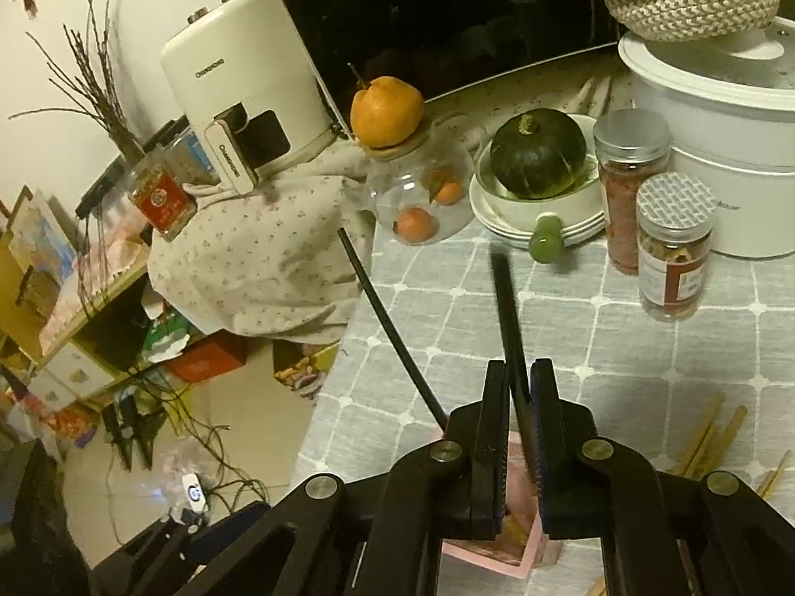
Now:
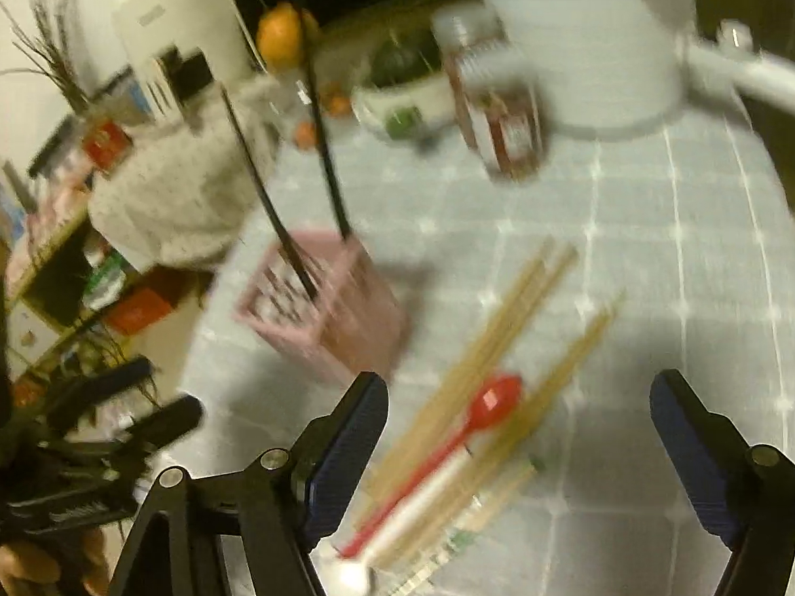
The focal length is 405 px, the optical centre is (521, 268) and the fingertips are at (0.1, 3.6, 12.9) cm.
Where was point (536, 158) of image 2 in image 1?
[699, 293]
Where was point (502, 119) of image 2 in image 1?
[682, 266]
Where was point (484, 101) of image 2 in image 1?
[665, 247]
